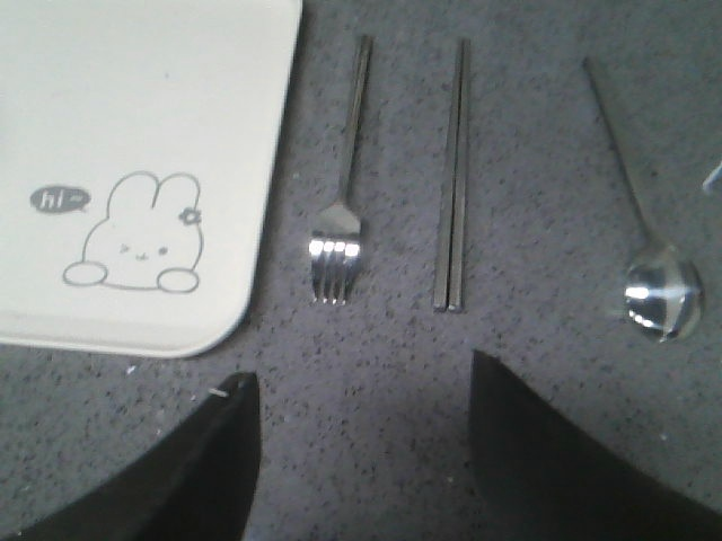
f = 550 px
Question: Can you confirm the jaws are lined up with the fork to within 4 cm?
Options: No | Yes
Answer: Yes

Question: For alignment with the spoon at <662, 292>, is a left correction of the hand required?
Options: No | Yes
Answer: No

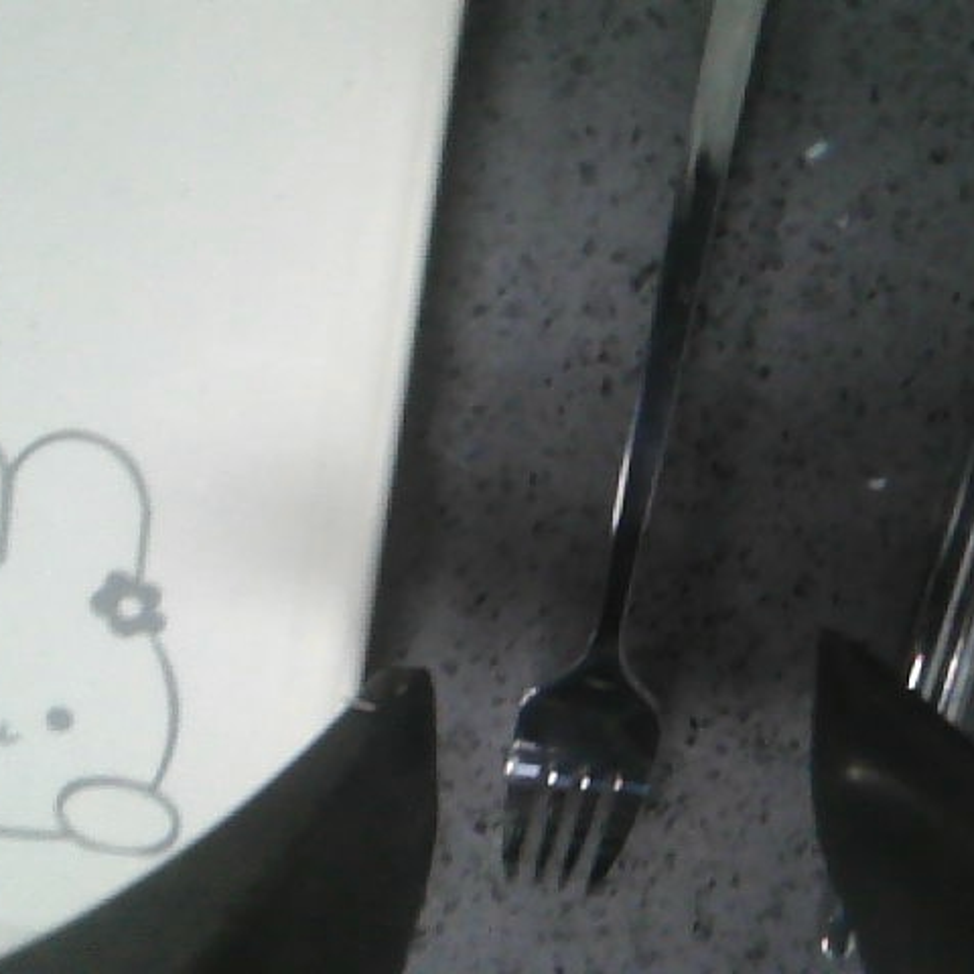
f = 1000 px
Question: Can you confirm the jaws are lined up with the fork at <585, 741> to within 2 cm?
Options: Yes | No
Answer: No

